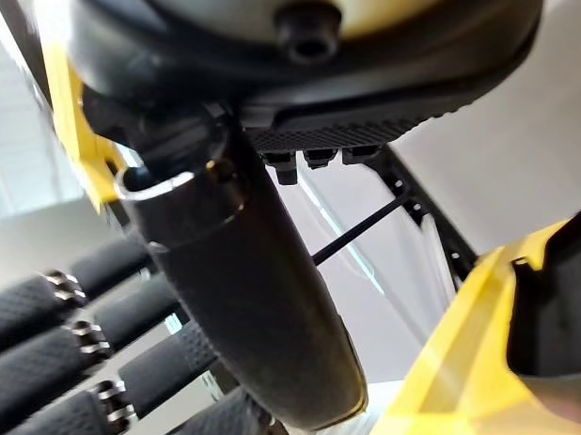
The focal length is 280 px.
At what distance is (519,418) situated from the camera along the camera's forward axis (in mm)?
174

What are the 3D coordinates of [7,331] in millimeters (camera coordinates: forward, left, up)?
(115, 119, -48)

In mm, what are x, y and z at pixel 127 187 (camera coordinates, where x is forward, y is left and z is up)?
(54, 31, 6)

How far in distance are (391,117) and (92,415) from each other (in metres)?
0.15

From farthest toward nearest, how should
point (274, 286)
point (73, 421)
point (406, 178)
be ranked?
point (406, 178) > point (73, 421) > point (274, 286)

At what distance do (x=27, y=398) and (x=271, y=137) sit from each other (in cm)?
13.5

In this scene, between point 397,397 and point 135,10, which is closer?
point 135,10

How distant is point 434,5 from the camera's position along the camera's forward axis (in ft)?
0.14

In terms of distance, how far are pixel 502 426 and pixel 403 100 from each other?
22.7cm

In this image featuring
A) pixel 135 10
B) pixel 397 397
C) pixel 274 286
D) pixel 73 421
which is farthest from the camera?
pixel 397 397

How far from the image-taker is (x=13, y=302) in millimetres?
120

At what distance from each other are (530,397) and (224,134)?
0.25 m

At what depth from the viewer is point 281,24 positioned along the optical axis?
4.3 centimetres

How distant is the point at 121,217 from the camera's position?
252 millimetres

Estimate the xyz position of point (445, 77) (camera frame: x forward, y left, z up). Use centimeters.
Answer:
(5.2, -2.8, 2.5)

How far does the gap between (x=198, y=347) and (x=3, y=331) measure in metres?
0.08

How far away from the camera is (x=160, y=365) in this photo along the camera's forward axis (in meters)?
0.12

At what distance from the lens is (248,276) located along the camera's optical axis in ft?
0.19

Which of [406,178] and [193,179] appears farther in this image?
[406,178]

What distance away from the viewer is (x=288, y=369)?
0.07 metres

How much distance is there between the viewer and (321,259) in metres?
0.38
